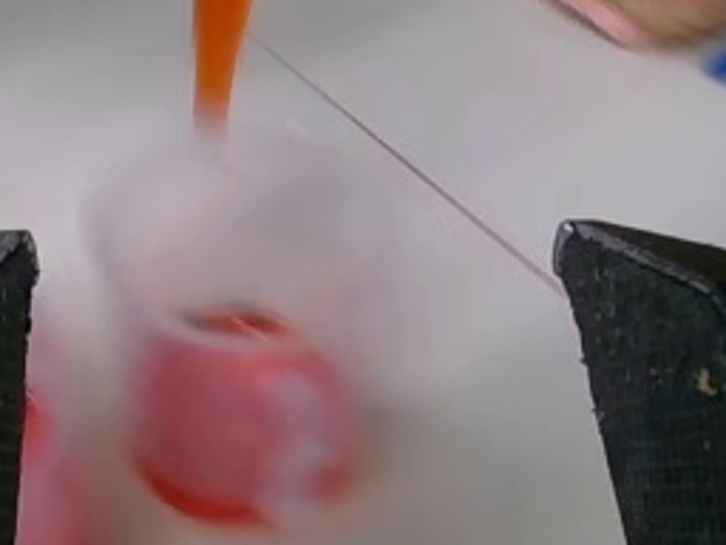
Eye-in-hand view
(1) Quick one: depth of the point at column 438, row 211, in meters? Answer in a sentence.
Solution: Its depth is about 0.407 m.
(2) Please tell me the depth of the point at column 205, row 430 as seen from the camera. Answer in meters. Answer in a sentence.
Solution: The depth is 0.280 m.
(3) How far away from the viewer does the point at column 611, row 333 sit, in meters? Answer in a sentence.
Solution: I'd say 0.095 m.
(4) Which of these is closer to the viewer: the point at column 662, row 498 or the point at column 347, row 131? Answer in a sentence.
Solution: The point at column 662, row 498 is closest.
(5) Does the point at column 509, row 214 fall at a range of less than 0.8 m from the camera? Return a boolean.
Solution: True
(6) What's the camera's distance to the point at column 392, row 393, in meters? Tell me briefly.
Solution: 0.344 m or so.
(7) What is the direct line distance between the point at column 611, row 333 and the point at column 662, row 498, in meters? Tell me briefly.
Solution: Approximately 0.014 m.
